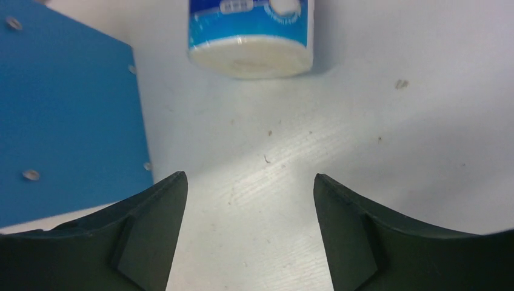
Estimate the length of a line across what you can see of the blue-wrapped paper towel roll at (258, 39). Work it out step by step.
True size ≈ 9.6 cm
Edge pixels: (189, 39), (312, 39)
Size in pixels = 312 − 189 = 123 px
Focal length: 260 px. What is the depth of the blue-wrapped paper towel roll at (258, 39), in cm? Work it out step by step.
Depth = focal length × true size ÷ size in pixels = 260 × 9.6 ÷ 123 = 20.3 cm
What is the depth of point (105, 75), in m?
0.298
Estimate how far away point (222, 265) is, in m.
0.297
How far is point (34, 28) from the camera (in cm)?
23.5
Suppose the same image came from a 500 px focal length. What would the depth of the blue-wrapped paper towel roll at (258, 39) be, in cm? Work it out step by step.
Depth = focal length × true size ÷ size in pixels = 500 × 9.6 ÷ 123 = 39.0 cm
